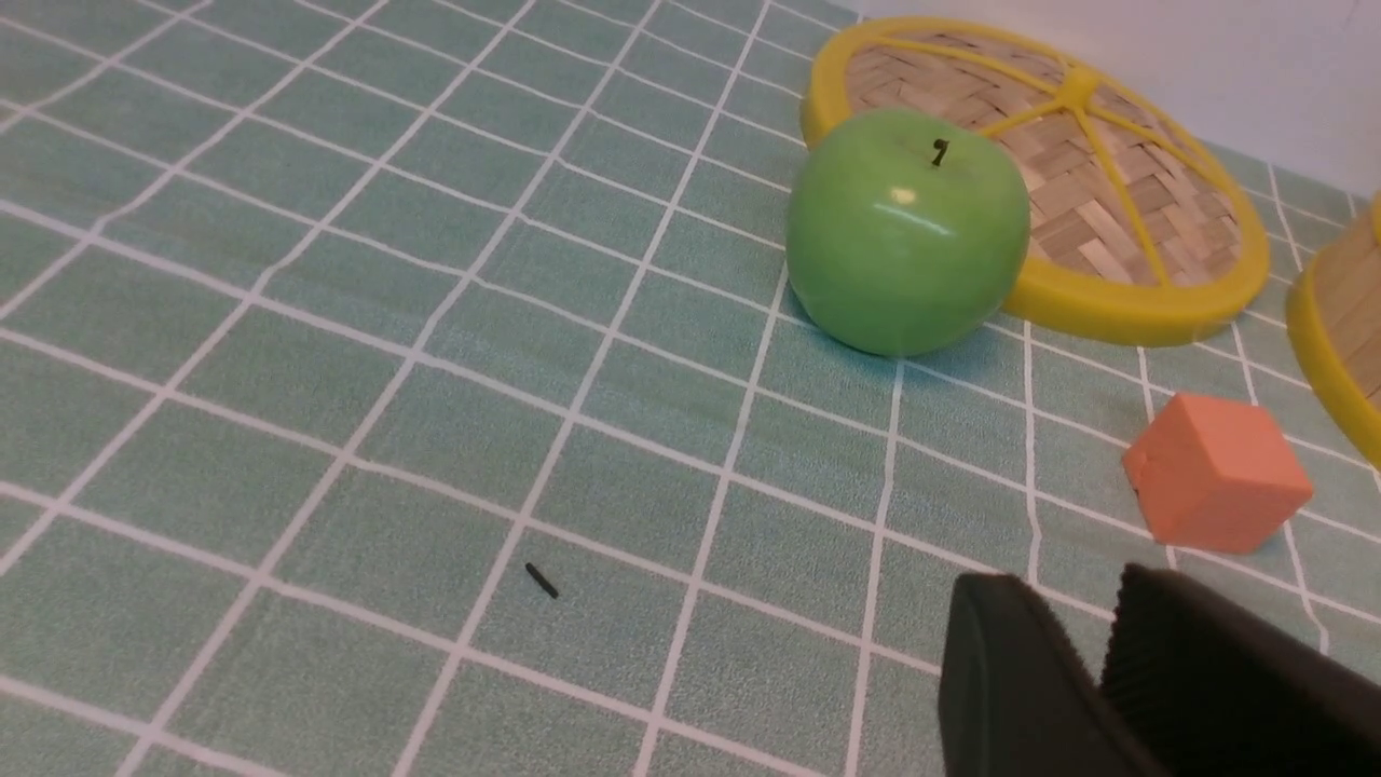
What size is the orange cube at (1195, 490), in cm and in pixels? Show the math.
Physical span ≈ 5.3 cm
Edges: (1151, 532), (1273, 419)
Span in pixels = √((1273 − 1151)² + (532 − 419)²) = 166 px
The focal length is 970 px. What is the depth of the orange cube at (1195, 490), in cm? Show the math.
Distance from the camera = focal length × physical span ÷ span in pixels = 970 × 5.3 ÷ 166 = 31.0 cm
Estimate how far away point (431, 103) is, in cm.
36.6
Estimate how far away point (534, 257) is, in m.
0.323
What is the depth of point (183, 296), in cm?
27.1
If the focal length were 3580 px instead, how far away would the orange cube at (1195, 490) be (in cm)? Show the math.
Distance from the camera = focal length × physical span ÷ span in pixels = 3580 × 5.3 ÷ 166 = 114.3 cm
